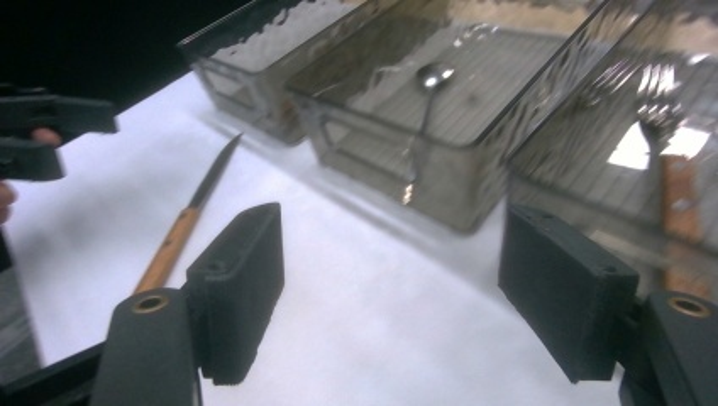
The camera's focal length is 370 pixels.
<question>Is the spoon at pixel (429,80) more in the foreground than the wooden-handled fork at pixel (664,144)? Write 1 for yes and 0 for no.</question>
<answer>0</answer>
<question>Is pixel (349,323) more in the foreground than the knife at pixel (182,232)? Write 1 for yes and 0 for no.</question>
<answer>1</answer>
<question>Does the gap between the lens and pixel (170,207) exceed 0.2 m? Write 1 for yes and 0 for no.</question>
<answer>1</answer>
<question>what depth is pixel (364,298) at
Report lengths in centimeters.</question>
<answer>22.5 cm</answer>
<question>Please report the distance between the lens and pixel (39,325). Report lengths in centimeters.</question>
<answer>26.7 cm</answer>
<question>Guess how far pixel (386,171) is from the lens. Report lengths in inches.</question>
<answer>9.6 in</answer>
